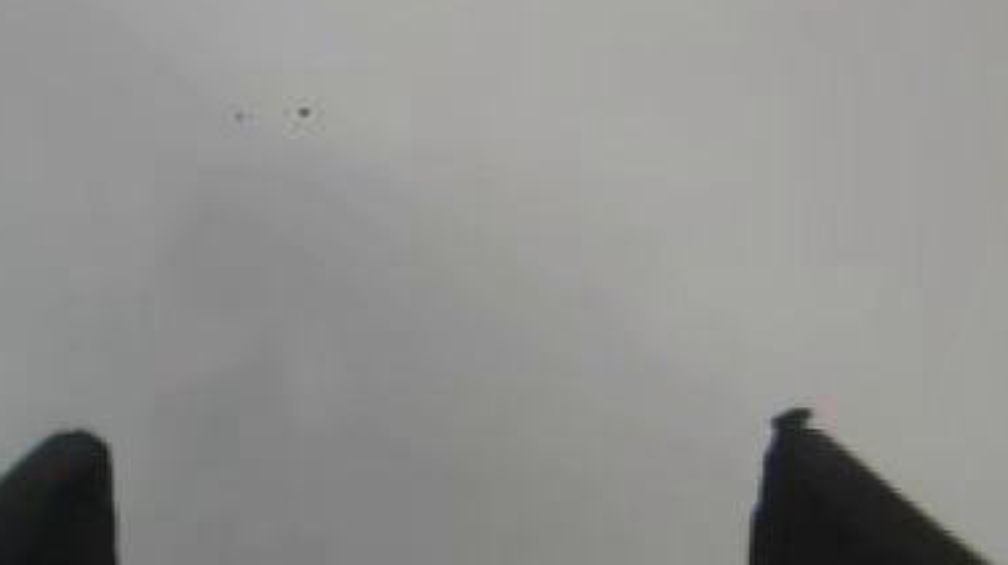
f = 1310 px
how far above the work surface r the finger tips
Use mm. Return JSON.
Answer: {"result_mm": 127}
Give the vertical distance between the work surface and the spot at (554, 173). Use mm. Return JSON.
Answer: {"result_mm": 0}
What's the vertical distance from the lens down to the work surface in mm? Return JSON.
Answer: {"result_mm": 236}
